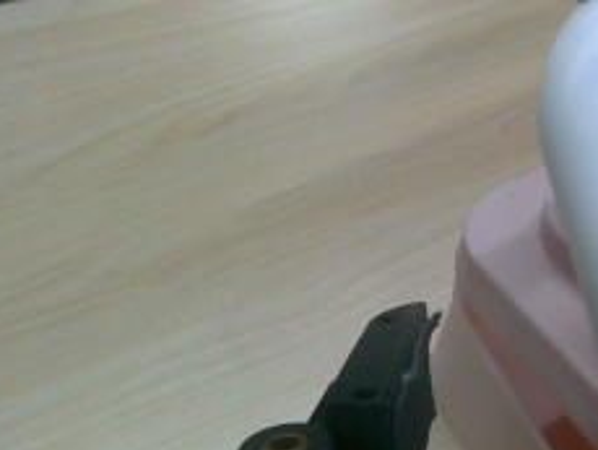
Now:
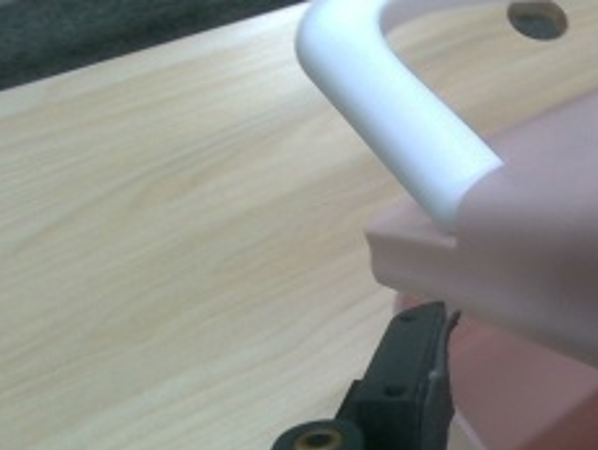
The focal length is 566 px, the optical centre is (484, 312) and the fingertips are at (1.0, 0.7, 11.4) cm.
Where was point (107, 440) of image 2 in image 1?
[126, 383]
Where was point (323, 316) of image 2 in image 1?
[354, 273]
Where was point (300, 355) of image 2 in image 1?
[327, 312]
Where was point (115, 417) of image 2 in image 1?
[134, 360]
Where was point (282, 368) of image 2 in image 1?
[308, 324]
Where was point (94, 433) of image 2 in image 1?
[112, 374]
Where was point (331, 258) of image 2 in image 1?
[367, 214]
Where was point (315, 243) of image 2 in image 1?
[351, 196]
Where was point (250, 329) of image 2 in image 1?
[278, 280]
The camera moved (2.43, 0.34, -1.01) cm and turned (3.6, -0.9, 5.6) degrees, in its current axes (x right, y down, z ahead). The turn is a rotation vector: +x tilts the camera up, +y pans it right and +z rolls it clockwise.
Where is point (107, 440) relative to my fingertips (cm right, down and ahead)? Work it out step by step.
Match in image 1: (126, 383)
Lens distortion: small
With the camera's turn undone = (126, 383) rotated by (-3.6, 0.9, -5.6) degrees = (145, 453)
Parallax in x = 145 - 107 = 38 px
Pixels from centre = 145 - 484 = -339 px
Depth = (focal length * move right - pixels from centre * move ahead) / parallax = (566 * 2.43 - (-339) * (-1.01)) / 38 = (1375.38 - 342.39) / 38 = 1032.99 / 38 = 27.2 cm
Right of the camera: about -18.3 cm
Down from the camera: about 6.3 cm
Offset = (right, down, depth) - fingertips = (-18.3, 6.3, 27.2) - (1.0, 0.7, 11.4) = (-19.3, 5.6, 15.8) cm
Would the fingertips close on that exact spot? no
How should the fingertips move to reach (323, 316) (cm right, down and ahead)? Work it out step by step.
Match in image 1: (354, 273)
Lens distortion: small
With the camera's turn undone = (354, 273) rotated by (-3.6, 0.9, -5.6) degrees = (362, 321)
Parallax in x = 362 - 323 = 39 px
Pixels from centre = 362 - 484 = -122 px
Depth = (focal length * move right - pixels from centre * move ahead) / parallax = (566 * 2.43 - (-122) * (-1.01)) / 39 = (1375.38 - 123.22) / 39 = 1252.16 / 39 = 32.1 cm
Right of the camera = (x - centre x) * depth / focal length = (323 - 484) * 32.1 / 566 = -9.1 cm
Down from the camera = (y - centre y) * depth / focal length = (316 - 312) * 32.1 / 566 = 0.2 cm
Offset = (right, down, depth) - fingertips = (-9.1, 0.2, 32.1) - (1.0, 0.7, 11.4) = (-10.1, -0.5, 20.7) cm
Would the fingertips close on that exact spot? no
